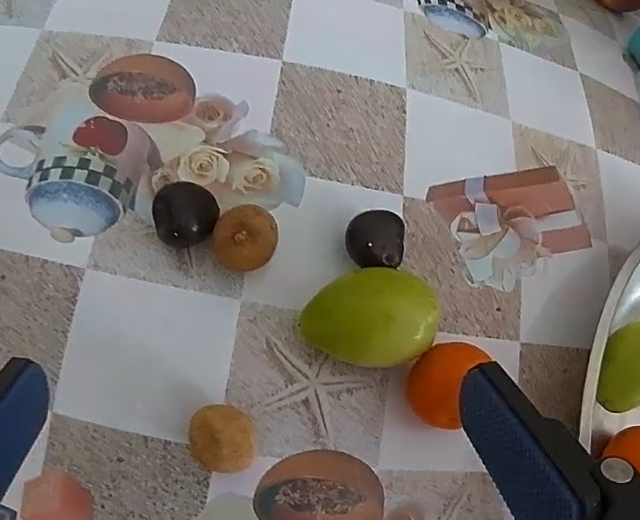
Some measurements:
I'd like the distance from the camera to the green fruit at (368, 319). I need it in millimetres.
177 mm
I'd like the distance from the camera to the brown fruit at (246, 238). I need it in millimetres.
186 mm
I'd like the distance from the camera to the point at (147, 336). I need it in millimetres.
188 mm
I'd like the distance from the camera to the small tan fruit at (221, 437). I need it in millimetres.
163 mm
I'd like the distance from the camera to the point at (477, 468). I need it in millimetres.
201 mm
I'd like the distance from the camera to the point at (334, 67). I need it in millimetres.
242 mm
